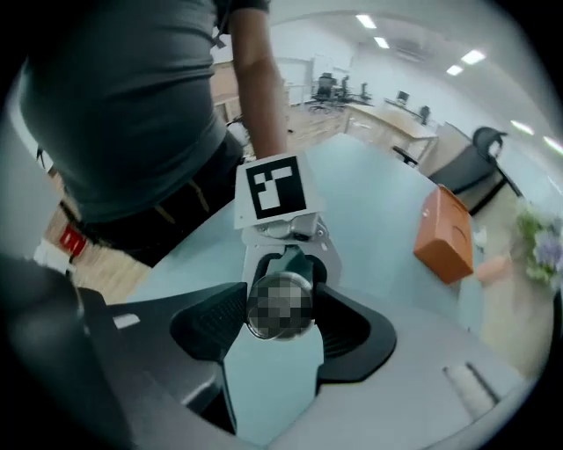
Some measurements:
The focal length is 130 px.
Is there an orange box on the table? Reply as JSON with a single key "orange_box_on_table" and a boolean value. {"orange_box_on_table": true}
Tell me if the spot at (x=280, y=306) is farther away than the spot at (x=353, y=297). yes
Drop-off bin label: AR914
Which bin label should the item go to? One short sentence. It should go to the bin labelled AR914.
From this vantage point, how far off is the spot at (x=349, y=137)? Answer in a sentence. The spot at (x=349, y=137) appears at a camera distance of 52.2 centimeters.
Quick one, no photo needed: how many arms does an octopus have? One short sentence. An octopus has eight arms.
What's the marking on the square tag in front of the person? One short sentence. It's a black square with a blocky white pattern inside, like a fiducial marker.
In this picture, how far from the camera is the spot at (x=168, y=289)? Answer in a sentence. The spot at (x=168, y=289) appears at a camera distance of 20.4 centimeters.
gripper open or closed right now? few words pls Partly open, around an object
